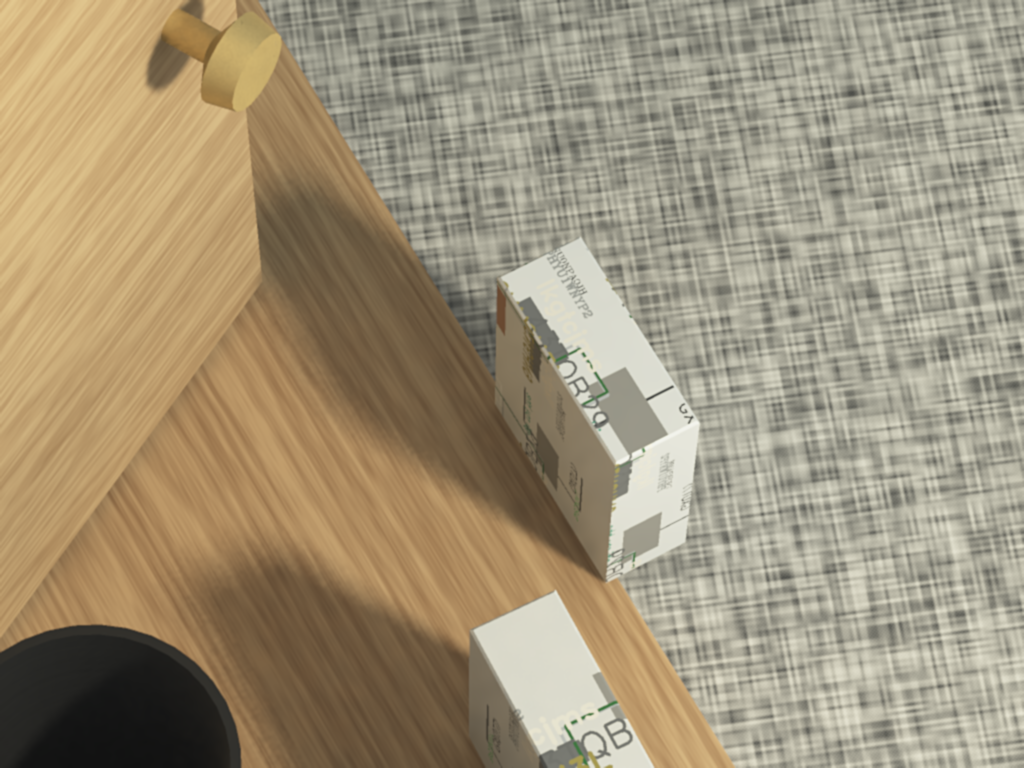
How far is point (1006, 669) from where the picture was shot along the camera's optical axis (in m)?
1.270

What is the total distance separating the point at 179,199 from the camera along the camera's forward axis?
120.7 centimetres

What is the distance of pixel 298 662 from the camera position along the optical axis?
1.266 metres

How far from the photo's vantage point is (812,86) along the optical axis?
1.358m

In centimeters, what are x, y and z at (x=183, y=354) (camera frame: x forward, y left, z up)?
(128.5, 10.2, 0.9)

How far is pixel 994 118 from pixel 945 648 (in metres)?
0.188

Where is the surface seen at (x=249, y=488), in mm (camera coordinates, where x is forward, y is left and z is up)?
(1291, 82, -32)

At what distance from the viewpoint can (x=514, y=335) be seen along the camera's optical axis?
4.064 ft

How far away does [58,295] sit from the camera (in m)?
1.156

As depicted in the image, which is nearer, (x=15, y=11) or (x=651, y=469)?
(x=15, y=11)

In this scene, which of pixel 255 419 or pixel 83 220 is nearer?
pixel 83 220

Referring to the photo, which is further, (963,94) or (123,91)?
(963,94)

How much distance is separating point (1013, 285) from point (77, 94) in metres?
0.365

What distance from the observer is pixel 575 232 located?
133.4 centimetres

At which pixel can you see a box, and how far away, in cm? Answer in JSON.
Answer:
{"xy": [594, 409], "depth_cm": 120.6}

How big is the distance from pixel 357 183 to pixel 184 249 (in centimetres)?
11.7

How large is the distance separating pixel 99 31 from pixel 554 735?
9.43 inches

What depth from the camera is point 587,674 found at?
1173mm
